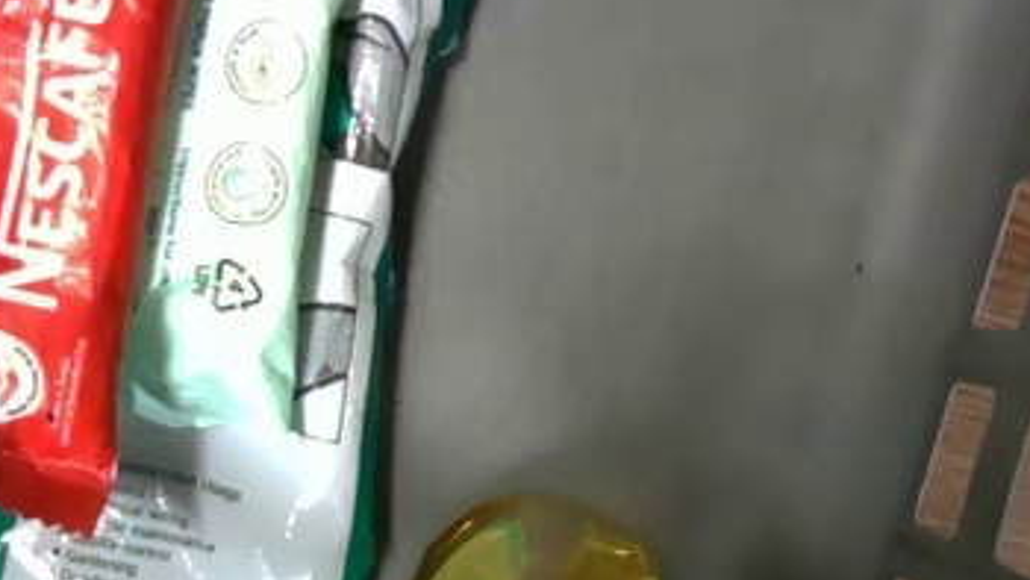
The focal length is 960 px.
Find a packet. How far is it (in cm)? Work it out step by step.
Pixel: (216, 322)
Endpoints: (178, 139), (314, 160)
Size in pixels = sqrt((314 - 178)^2 + (160 - 139)^2) = 138 px
True size: about 2.1 cm
Distance from the camera = focal length * true size / size in pixels = 960 * 2.1 / 138 = 14.6 cm
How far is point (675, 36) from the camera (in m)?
0.171
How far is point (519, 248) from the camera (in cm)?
17.4
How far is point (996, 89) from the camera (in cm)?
16.8
